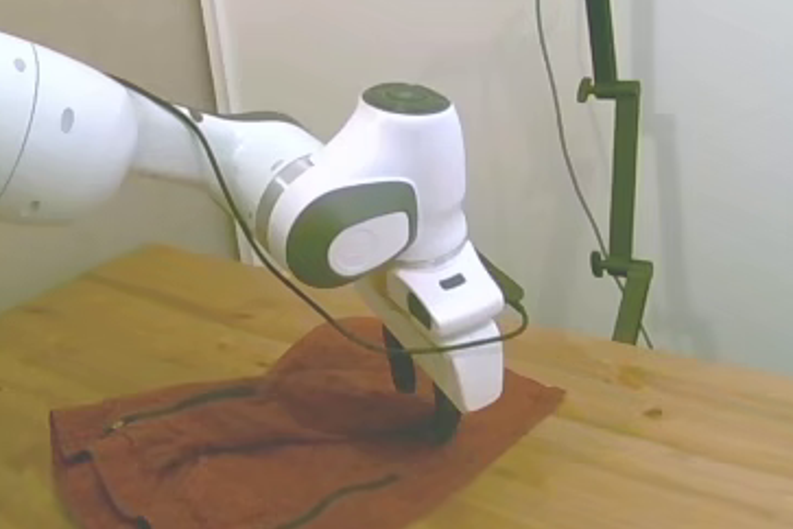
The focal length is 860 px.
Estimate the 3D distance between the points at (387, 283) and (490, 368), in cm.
10.4
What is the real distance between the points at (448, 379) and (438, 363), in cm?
1.7
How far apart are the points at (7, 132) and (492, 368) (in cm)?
42.6
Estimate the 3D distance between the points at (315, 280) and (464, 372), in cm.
14.8
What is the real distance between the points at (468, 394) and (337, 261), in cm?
16.8
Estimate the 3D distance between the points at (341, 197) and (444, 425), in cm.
28.1
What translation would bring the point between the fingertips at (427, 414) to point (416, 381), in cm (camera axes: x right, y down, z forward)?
-0.6, -2.5, 2.5
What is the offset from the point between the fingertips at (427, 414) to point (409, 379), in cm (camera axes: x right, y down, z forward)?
-1.4, -2.8, 2.1
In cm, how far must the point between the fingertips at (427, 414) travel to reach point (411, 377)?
3.8
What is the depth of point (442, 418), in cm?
76.2
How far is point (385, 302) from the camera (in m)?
0.789
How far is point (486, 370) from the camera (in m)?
0.678
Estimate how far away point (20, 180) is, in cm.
47.5
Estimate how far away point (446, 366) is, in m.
0.699
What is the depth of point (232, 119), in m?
0.710
